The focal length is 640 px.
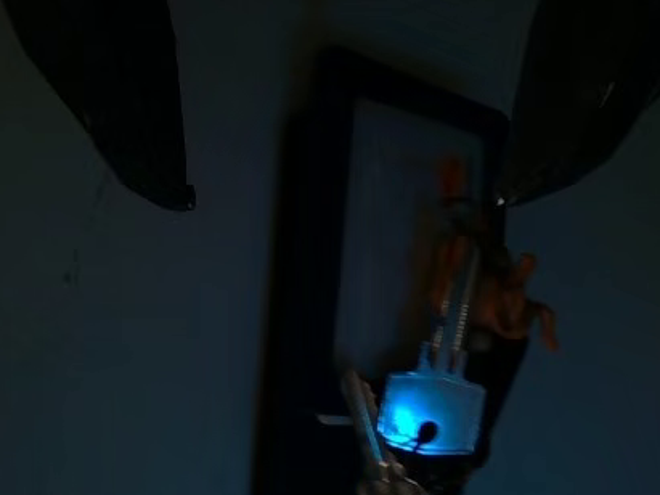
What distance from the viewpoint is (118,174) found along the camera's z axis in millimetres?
99

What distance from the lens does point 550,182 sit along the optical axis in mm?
101

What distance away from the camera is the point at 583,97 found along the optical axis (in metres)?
0.083

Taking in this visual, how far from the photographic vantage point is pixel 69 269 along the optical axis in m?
0.117
